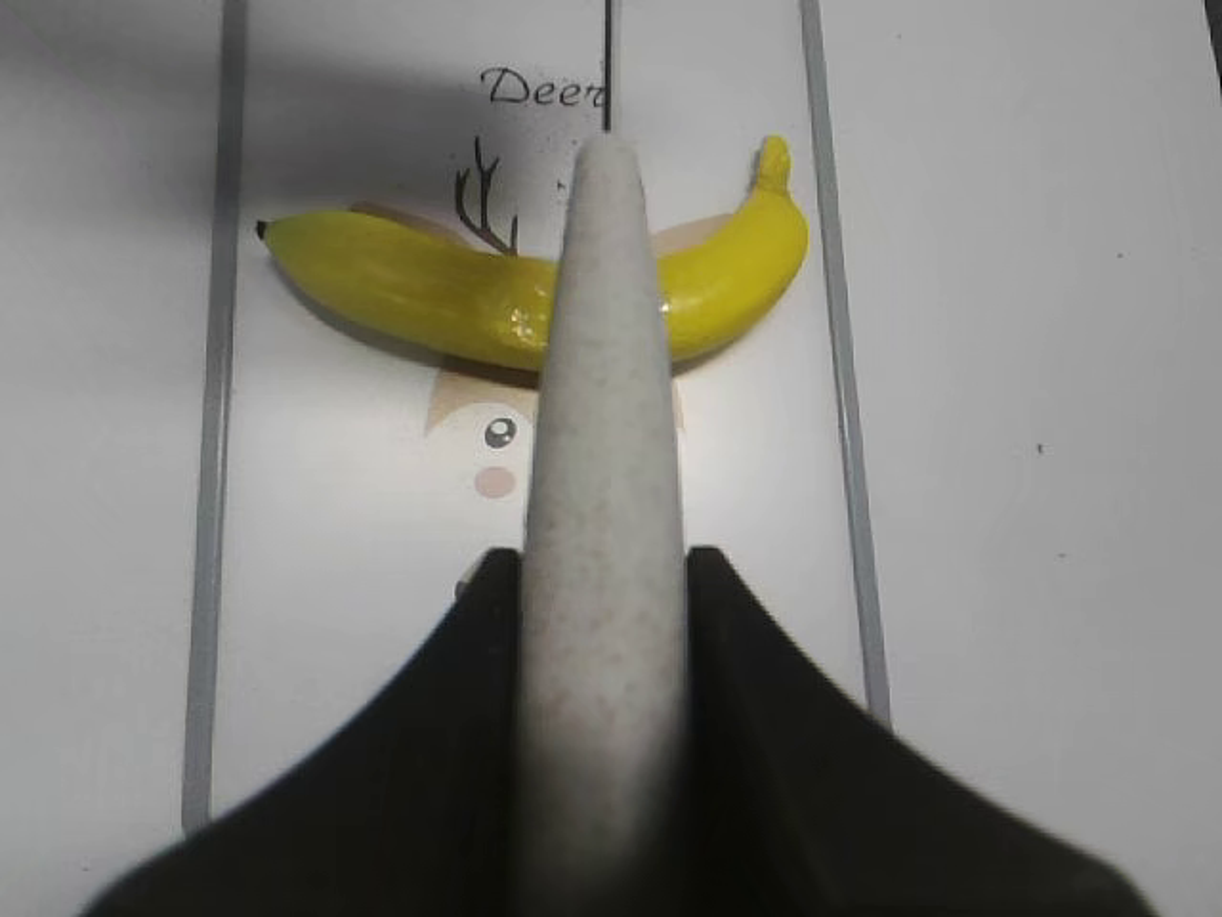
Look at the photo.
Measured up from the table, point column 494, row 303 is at 0.03 m.
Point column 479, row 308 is 0.03 m above the table.
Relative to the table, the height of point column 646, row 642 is 0.22 m.
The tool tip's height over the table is 0.19 m.
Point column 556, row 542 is 0.22 m above the table.
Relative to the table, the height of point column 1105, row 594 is 0.00 m.
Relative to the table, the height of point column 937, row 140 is 0.00 m.
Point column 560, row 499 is 0.22 m above the table.
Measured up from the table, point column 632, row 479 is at 0.22 m.
